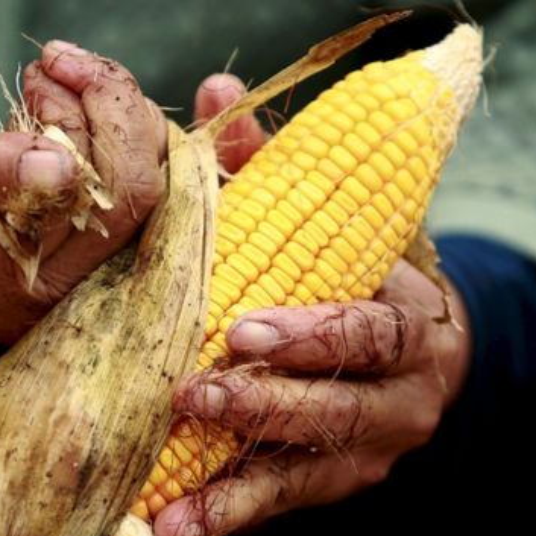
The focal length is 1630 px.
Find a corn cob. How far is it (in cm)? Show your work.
Location: (324, 213)
Edge pixels: (132, 509), (460, 26)
Span in the image = sqrt((460 - 132)^2 + (509 - 26)^2) = 584 px
Physical span ≈ 19.0 cm
Depth = focal length * physical span / span in the image = 1630 * 19.0 / 584 = 53.0 cm
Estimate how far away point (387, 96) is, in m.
0.54
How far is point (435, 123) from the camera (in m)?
0.55
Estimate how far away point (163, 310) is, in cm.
48.9
